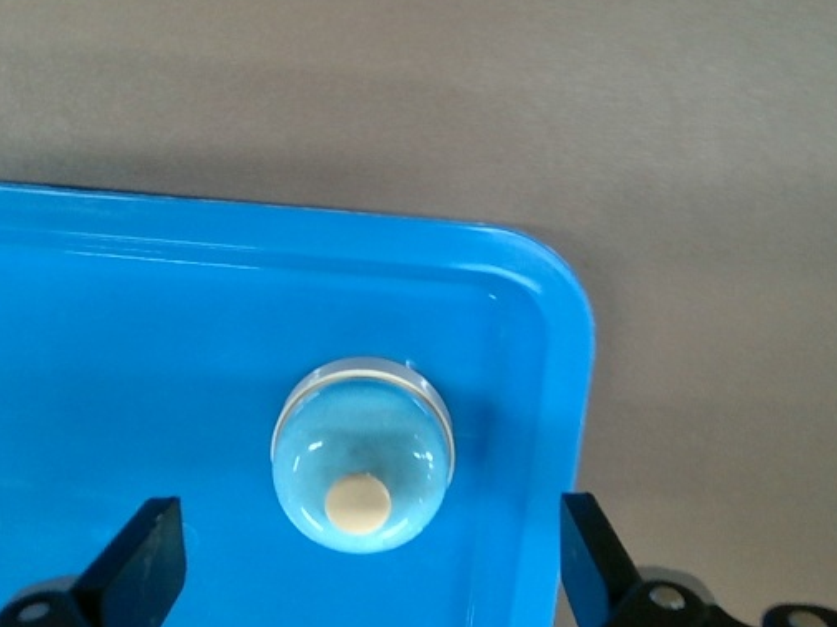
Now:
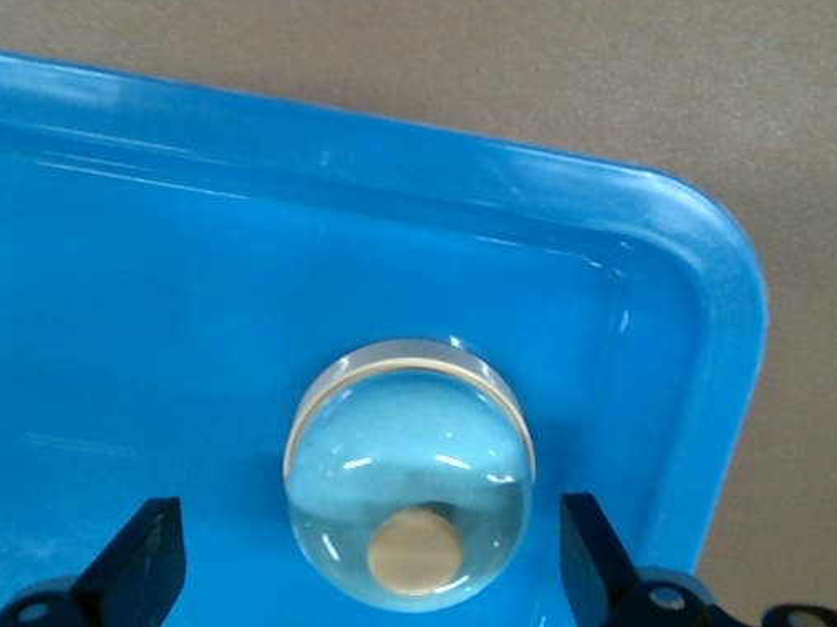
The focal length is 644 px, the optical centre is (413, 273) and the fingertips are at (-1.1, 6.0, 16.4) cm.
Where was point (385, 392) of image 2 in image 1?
[336, 395]
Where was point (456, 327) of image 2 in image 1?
[389, 345]
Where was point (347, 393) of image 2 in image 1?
[311, 397]
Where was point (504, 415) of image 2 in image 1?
[422, 405]
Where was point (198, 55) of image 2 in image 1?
[189, 170]
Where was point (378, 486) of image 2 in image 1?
[330, 461]
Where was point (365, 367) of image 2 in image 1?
[323, 378]
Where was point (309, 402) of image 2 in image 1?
[288, 404]
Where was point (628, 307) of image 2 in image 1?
[505, 321]
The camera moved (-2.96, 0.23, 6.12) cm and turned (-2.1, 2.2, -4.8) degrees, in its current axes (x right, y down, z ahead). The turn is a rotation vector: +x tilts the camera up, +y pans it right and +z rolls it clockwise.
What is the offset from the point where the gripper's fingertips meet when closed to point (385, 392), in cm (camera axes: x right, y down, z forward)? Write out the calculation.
In image 1: (336, 395)
Lens distortion: small
Without the rotation = (336, 395) rotated by (2.1, -2.2, 4.8) degrees = (302, 363)
Disparity in x = 302 - 385 = -83 px
Pixels from centre = 302 - 413 = -111 px
Depth = (focal length * move right - pixels from centre * move ahead) / disparity = (644 * (-2.96) - (-111) * 6.12) / (-83) = (-1906.24 - (-679.32)) / (-83) = -1226.92 / (-83) = 14.8 cm
Right of the camera = (x - centre x) * depth / focal length = (385 - 413) * 14.8 / 644 = -0.6 cm
Down from the camera = (y - centre y) * depth / focal length = (392 - 273) * 14.8 / 644 = 2.7 cm
Offset = (right, down, depth) - fingertips = (-0.6, 2.7, 14.8) - (-1.1, 6.0, 16.4) = (0.5, -3.3, -1.6) cm
Between the fingers? no
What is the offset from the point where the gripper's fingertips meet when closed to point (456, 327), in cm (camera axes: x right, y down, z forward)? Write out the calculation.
In image 1: (389, 345)
Lens distortion: small
Without the rotation = (389, 345) rotated by (2.1, -2.2, 4.8) degrees = (359, 318)
Disparity in x = 359 - 456 = -97 px
Pixels from centre = 359 - 413 = -54 px
Depth = (focal length * move right - pixels from centre * move ahead) / disparity = (644 * (-2.96) - (-54) * 6.12) / (-97) = (-1906.24 - (-330.48)) / (-97) = -1575.76 / (-97) = 16.2 cm
Right of the camera = (x - centre x) * depth / focal length = (456 - 413) * 16.2 / 644 = 1.1 cm
Down from the camera = (y - centre y) * depth / focal length = (327 - 273) * 16.2 / 644 = 1.4 cm
Offset = (right, down, depth) - fingertips = (1.1, 1.4, 16.2) - (-1.1, 6.0, 16.4) = (2.2, -4.6, -0.2) cm
Between the fingers? no
